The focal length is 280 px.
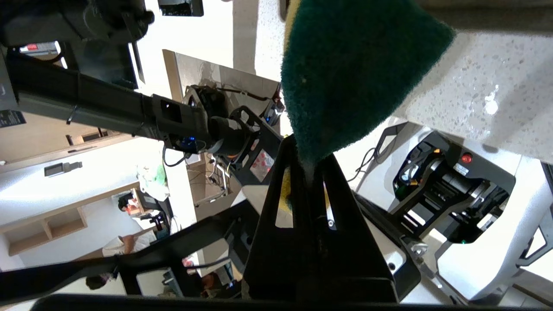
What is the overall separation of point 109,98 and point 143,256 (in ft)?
0.754

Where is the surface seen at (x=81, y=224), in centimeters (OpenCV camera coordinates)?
(-288.3, 99.6, 403.9)

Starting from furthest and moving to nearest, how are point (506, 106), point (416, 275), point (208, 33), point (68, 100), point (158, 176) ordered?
point (158, 176) → point (208, 33) → point (416, 275) → point (68, 100) → point (506, 106)

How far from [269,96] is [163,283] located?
1.760 metres

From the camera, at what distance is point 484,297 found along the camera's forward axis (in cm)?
98.1

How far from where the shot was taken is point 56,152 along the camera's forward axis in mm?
2678

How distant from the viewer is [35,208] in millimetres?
2650

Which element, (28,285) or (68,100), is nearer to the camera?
(28,285)

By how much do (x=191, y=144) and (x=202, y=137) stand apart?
0.026 m

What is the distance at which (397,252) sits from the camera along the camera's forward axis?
16.69 inches

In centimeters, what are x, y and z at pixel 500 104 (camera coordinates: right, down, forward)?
(20.0, -4.7, 24.8)

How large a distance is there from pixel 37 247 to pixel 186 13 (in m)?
4.512

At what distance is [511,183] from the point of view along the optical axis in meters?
0.795

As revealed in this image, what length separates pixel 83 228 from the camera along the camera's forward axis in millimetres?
4012

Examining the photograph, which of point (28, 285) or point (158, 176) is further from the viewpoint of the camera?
point (158, 176)

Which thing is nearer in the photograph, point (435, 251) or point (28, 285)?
point (28, 285)

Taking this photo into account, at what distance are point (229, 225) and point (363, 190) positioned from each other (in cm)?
100.4

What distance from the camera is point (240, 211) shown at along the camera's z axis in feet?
1.015

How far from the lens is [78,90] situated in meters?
0.339

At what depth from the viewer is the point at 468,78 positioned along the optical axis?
0.261 metres

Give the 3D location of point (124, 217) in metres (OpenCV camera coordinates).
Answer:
(-2.373, 0.943, 4.273)

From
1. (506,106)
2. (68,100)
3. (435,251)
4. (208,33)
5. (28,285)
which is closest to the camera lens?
(28,285)

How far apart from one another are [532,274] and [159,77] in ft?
5.339
